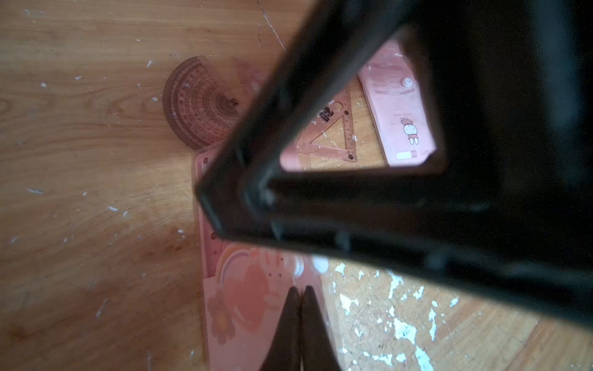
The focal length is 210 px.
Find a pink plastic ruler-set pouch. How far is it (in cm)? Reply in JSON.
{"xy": [244, 331], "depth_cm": 13.4}
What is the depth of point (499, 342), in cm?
20.1
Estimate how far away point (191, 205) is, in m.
0.15
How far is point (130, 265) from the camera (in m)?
0.13
